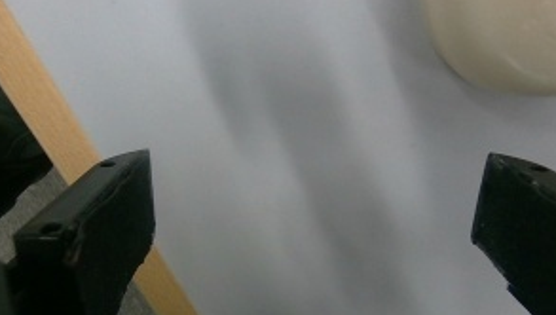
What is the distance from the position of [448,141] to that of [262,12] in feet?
0.271

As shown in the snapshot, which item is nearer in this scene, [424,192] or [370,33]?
[370,33]

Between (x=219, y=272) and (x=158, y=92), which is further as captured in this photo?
(x=219, y=272)

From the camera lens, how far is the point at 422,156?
0.157m

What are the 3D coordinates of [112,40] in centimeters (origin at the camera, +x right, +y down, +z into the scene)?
(-5.8, -4.1, 14.3)

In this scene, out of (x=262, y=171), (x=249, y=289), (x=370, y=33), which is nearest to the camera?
(x=370, y=33)

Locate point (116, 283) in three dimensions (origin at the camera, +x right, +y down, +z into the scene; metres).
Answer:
(-0.030, 0.024, 0.077)

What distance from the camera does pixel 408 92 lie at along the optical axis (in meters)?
0.148

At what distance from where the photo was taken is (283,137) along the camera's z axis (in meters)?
0.155

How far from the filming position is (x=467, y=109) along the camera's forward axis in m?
0.150

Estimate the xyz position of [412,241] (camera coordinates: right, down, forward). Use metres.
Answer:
(0.055, 0.035, 0.171)

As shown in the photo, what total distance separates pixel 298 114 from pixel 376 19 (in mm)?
42

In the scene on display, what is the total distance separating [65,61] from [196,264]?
0.095 m

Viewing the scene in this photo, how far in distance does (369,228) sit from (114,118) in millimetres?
108

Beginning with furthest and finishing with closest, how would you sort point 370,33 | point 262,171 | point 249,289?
1. point 249,289
2. point 262,171
3. point 370,33

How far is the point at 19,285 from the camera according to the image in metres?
0.062

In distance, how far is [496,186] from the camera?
0.091 m

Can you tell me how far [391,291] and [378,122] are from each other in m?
0.078

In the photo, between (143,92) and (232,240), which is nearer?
(143,92)

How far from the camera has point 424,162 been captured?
15.7cm

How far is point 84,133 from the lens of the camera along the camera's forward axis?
15.6cm

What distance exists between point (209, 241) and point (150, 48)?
0.265ft

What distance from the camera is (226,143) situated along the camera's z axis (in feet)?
0.513
